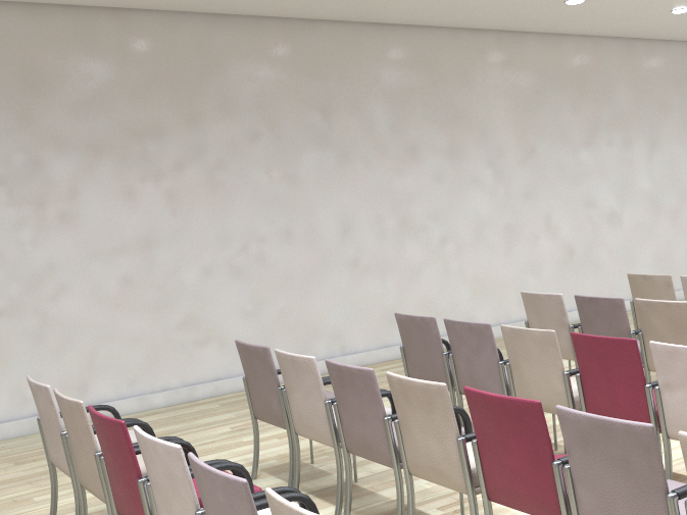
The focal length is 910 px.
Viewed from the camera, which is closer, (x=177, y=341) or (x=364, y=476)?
(x=364, y=476)

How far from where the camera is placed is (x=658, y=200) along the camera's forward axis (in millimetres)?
11804

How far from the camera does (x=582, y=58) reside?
1100 centimetres

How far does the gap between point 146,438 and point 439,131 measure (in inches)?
271

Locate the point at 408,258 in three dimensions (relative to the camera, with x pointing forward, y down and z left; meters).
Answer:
(9.60, 0.01, -0.69)

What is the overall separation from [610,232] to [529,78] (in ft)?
7.55

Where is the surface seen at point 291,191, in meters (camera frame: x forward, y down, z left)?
(8.82, -0.65, 0.50)

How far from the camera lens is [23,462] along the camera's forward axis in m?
6.69

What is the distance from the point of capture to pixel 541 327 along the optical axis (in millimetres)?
6905

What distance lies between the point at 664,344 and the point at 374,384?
1436mm

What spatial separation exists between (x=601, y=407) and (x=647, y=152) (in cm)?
758

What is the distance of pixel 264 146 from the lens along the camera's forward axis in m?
8.66

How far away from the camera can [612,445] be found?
10.4 feet

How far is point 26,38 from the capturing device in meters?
7.47

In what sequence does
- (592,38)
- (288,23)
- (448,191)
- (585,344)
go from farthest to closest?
(592,38)
(448,191)
(288,23)
(585,344)

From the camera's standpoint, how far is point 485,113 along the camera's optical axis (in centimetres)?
1015

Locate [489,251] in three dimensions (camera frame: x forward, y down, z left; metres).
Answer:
(10.21, -0.07, -1.66)

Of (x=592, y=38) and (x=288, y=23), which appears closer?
(x=288, y=23)

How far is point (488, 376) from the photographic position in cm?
565

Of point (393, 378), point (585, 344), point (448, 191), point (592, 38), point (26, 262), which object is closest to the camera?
point (393, 378)

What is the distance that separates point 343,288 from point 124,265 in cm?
226

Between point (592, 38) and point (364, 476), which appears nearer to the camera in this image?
point (364, 476)

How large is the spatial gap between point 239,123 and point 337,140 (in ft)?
3.57
